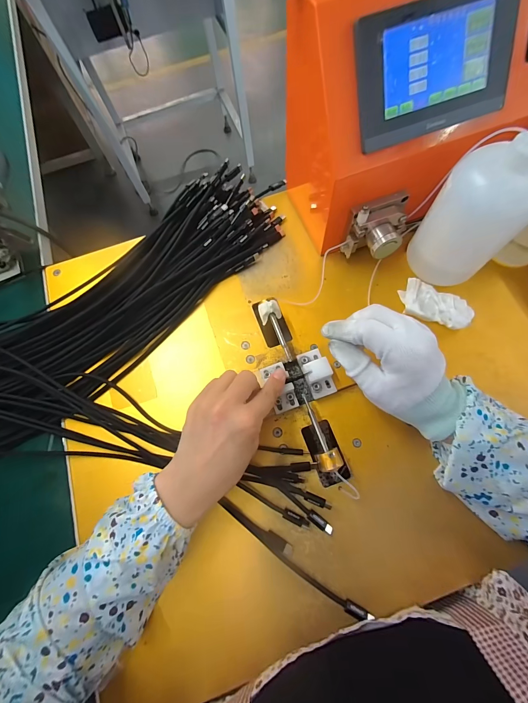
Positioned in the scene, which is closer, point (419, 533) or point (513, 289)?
point (419, 533)

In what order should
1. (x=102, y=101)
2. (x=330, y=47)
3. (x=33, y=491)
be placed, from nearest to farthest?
(x=330, y=47) → (x=33, y=491) → (x=102, y=101)

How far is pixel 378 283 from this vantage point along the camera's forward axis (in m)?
0.355

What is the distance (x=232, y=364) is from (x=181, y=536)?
0.545ft

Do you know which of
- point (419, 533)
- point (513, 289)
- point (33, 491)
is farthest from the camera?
point (513, 289)

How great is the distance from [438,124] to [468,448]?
280mm

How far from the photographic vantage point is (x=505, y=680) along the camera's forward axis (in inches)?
6.78

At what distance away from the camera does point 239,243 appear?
0.367 meters

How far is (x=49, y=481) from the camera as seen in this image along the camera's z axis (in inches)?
11.93

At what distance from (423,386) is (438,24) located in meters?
0.280

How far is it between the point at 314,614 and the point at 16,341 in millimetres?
419

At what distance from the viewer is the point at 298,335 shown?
0.342 meters

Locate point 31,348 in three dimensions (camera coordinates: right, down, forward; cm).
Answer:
(-25.7, -0.4, 32.9)

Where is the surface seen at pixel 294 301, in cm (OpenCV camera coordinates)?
(3.7, -6.0, 35.7)

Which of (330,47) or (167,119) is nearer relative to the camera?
(330,47)

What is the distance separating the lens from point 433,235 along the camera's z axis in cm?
30.6

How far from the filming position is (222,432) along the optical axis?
9.12 inches

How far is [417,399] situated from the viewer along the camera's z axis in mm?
232

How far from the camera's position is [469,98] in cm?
25.9

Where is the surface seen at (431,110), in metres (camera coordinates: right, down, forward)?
(0.146, -0.210, 0.258)

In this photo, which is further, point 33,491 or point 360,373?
point 33,491

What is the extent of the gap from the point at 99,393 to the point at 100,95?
57.96 inches

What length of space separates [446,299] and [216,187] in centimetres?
31.2
